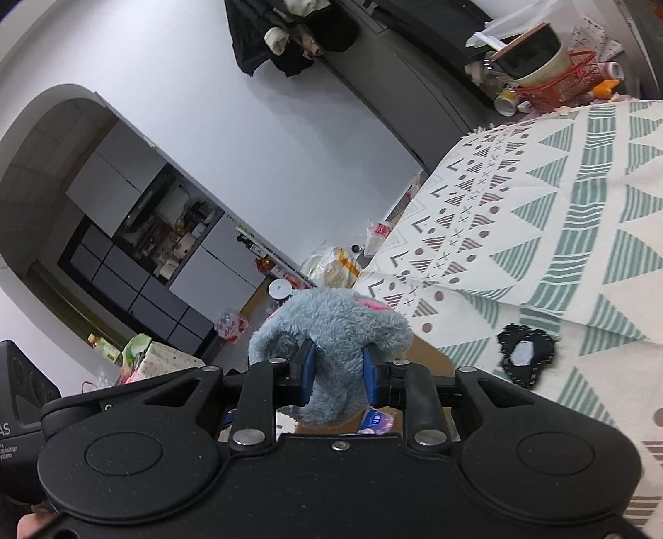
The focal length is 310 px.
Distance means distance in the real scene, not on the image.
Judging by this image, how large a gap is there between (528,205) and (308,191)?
4.038 feet

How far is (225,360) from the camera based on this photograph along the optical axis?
2.436 metres

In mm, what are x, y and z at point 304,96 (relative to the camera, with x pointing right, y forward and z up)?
(-185, 1402, 908)

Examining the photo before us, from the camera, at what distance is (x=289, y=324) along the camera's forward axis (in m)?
0.149

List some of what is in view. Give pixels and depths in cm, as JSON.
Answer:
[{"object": "small lilac packet", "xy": [376, 420], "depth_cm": 32.4}]

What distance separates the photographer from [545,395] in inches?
8.59

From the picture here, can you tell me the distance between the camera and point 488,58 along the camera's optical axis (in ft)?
1.822

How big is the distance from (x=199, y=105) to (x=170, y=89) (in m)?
0.181

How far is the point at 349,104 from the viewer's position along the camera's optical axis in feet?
4.944

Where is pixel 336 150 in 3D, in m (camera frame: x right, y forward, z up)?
(-0.023, 1.518, 0.635)

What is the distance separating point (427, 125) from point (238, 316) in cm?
205.5

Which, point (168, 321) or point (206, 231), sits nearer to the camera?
point (206, 231)

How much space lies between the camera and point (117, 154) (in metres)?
2.070

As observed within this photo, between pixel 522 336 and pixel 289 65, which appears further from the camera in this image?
pixel 289 65

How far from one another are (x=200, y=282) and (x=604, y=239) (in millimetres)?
2679

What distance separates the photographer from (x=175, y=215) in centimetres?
266.0

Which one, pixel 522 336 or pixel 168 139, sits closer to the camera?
pixel 522 336

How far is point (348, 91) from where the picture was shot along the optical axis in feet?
4.884
